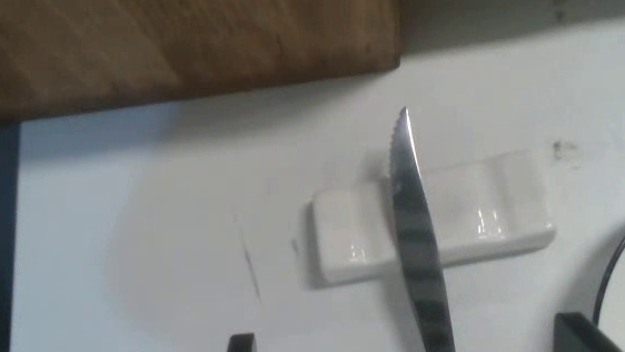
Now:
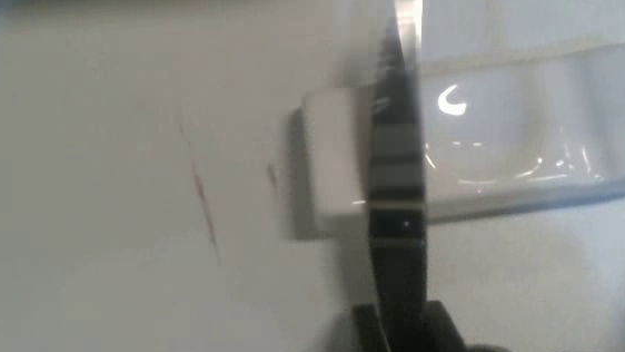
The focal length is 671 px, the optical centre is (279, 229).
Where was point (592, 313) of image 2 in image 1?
[516, 331]
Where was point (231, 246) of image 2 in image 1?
[269, 295]
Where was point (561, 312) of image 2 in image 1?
[494, 331]
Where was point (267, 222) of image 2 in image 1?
[293, 277]
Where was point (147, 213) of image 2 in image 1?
[213, 275]
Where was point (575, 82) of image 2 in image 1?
[488, 177]
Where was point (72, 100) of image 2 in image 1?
[163, 203]
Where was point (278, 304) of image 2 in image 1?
[302, 333]
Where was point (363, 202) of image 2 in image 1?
[352, 260]
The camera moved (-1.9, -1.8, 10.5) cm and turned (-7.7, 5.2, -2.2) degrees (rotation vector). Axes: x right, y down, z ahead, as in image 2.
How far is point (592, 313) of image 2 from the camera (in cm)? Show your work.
Same point in image 1: (516, 331)
Lens distortion: small
Without the rotation = (516, 331) rotated by (7.7, -5.2, 2.2) degrees = (445, 246)
Parallax in x = 445 − 592 = -147 px
Pixels from centre = 445 − 279 = 166 px
Depth = (focal length × move right − pixels from centre × move ahead) ÷ parallax = (671 × (-1.9) − 166 × 10.5) ÷ (-147) = (-1274.9 − 1743) ÷ (-147) = -3017.9 ÷ (-147) = 20.5 cm
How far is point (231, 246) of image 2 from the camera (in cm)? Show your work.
Same point in image 1: (269, 295)
Lens distortion: small
Without the rotation = (269, 295) rotated by (7.7, -5.2, 2.2) degrees = (207, 203)
Parallax in y = 203 − 246 = -43 px
Pixels from centre = 203 − 229 = -26 px
Depth = (focal length × move down − pixels from centre × move ahead) ÷ parallax = (671 × (-1.8) − (-26) × 10.5) ÷ (-43) = (-1207.8 − (-273)) ÷ (-43) = -934.8 ÷ (-43) = 21.7 cm
